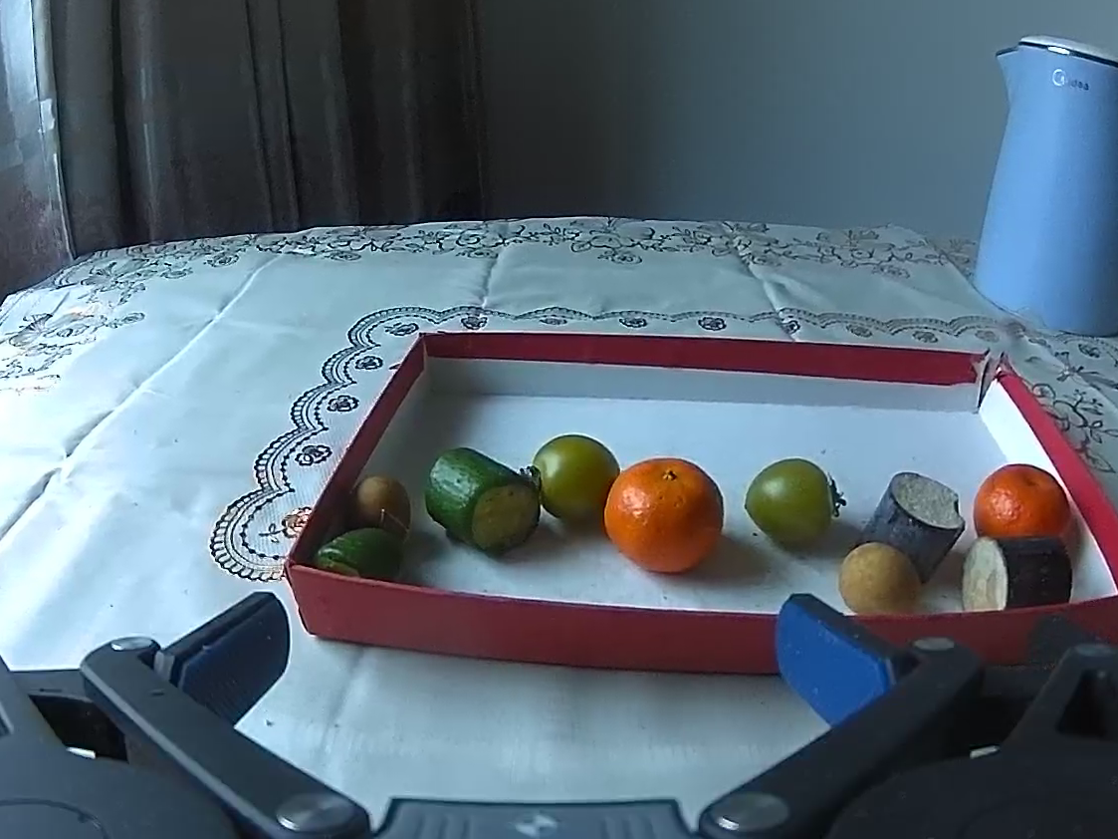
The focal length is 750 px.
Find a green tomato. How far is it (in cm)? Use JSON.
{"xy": [576, 475], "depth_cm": 28.7}
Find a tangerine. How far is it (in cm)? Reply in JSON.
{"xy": [663, 515], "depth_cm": 25.8}
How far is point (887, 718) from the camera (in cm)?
7.5
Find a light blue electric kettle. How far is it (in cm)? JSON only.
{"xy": [1074, 186], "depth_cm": 44.1}
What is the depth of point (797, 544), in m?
0.285
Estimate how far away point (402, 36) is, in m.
1.155
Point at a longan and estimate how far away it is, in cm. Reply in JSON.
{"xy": [384, 503], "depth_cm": 27.7}
